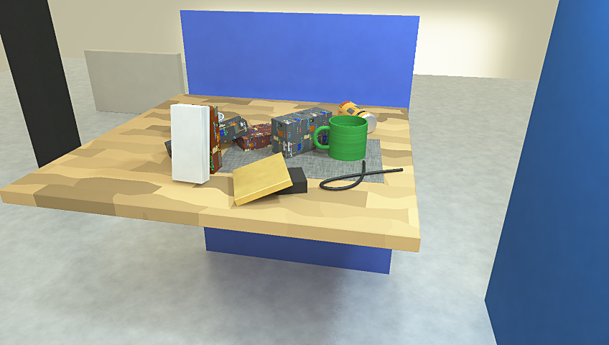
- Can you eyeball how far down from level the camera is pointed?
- 25°
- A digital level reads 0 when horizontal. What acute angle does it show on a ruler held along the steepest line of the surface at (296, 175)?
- 0°
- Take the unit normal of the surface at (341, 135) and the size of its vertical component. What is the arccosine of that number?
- 90°
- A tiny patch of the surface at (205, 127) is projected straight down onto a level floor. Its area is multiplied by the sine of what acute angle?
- 0°
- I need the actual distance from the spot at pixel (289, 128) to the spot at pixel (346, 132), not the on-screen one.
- 12.0 cm
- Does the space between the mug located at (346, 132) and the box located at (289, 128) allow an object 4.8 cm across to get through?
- no
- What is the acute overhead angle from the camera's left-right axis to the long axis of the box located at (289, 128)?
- 43°
